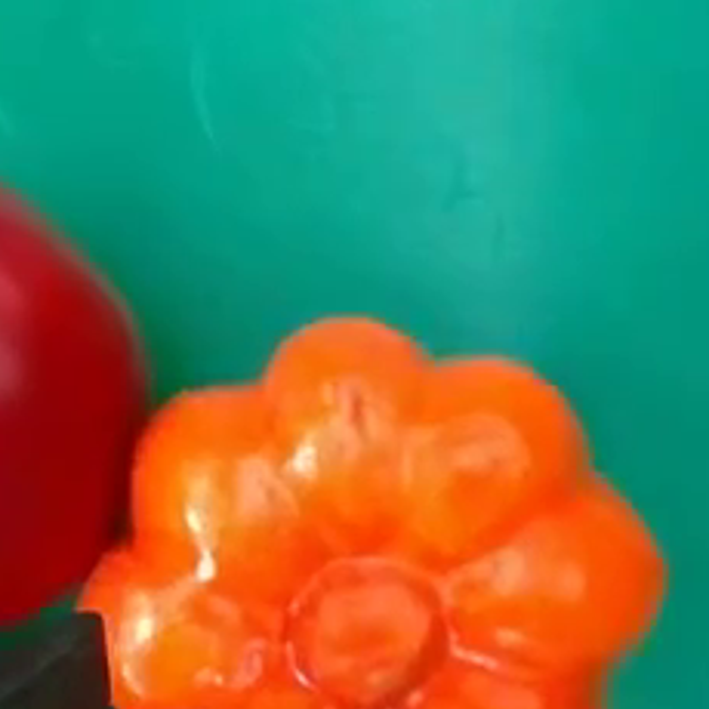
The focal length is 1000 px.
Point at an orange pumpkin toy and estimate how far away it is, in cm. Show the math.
Pixel: (374, 596)
Opposite edges: (133, 531), (599, 702)
Size in the image = √((599 - 133)² + (702 - 531)²) = 496 px
Real size ≈ 6.9 cm
Depth = focal length · real size / size in the image = 1000 · 6.9 / 496 = 13.9 cm
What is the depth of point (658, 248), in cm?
17.4
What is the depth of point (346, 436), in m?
0.129
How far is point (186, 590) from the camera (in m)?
0.133
